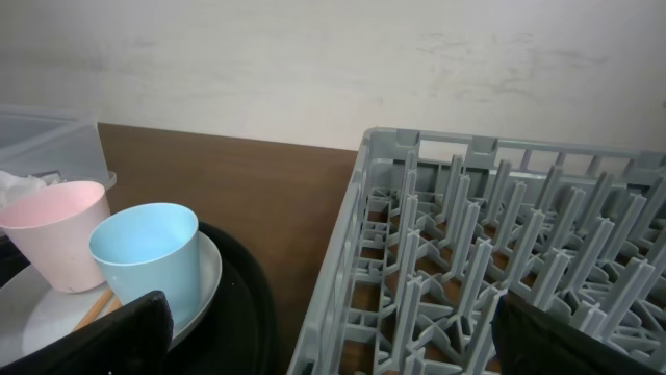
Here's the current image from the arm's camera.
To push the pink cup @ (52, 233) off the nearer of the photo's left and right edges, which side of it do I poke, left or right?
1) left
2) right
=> 2
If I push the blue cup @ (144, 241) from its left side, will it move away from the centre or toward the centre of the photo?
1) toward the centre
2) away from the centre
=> 1
